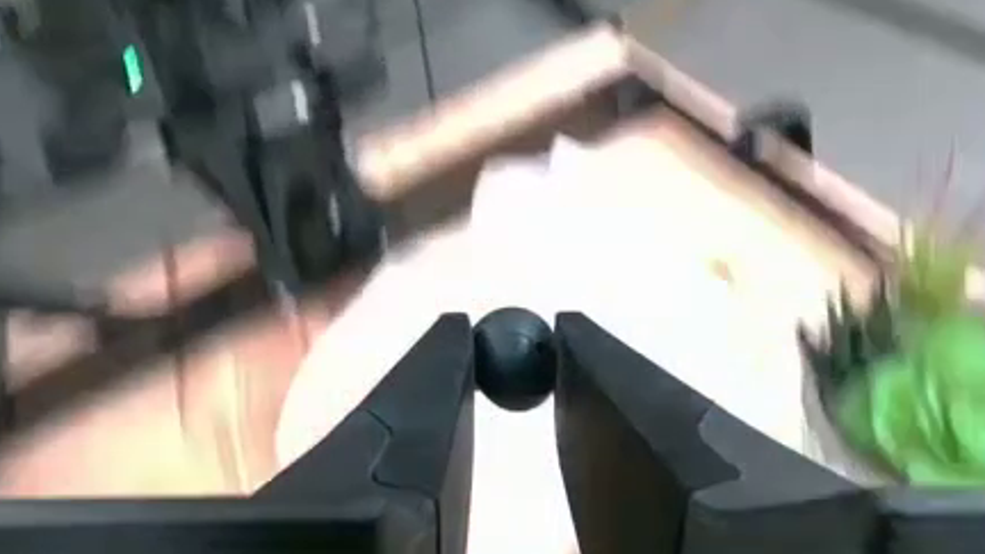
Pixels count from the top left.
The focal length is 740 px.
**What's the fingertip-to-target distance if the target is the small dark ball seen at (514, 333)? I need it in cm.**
The small dark ball seen at (514, 333) is located 0.6 cm from the end effector's fingertips.

